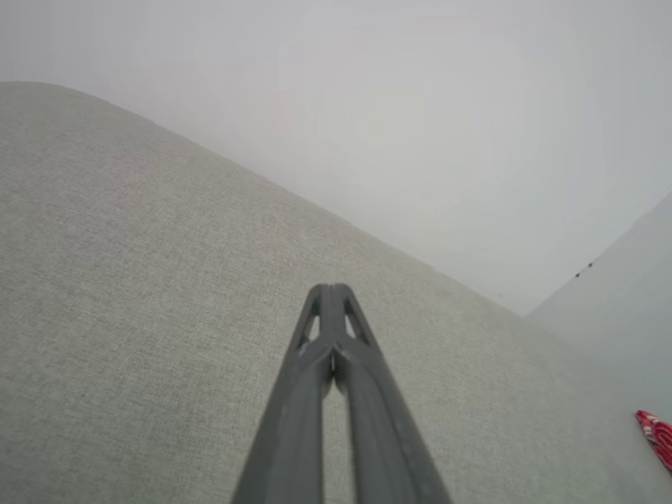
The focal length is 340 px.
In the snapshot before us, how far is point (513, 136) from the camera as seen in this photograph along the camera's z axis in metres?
0.613

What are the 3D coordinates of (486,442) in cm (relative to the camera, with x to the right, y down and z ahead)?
(12.7, 16.0, 28.8)

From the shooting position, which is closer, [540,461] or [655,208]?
[540,461]

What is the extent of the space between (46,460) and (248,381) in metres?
0.104

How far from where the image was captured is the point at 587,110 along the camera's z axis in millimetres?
586

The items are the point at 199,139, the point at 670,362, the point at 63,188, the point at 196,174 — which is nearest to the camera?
the point at 63,188

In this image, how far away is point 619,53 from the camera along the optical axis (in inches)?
20.75

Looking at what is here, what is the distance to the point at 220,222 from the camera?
325 mm

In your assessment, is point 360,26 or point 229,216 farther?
point 360,26

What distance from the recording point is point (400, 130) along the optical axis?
0.609 m

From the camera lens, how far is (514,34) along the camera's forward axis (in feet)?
1.688

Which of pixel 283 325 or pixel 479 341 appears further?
pixel 479 341

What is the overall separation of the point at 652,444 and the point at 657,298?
55.6 centimetres

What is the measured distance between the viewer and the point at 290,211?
422mm

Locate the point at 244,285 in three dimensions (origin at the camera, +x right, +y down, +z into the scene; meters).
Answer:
(-0.074, 0.026, 0.276)

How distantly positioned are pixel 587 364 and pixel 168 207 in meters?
0.690

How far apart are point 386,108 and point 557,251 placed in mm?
518

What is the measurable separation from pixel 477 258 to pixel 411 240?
0.542ft

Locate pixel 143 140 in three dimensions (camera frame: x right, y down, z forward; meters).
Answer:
(-0.228, -0.133, 0.390)

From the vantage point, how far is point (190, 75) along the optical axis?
0.548 meters

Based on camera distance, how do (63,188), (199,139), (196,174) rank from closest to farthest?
(63,188)
(196,174)
(199,139)

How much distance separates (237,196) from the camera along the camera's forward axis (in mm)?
385

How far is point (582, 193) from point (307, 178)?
1.842 feet
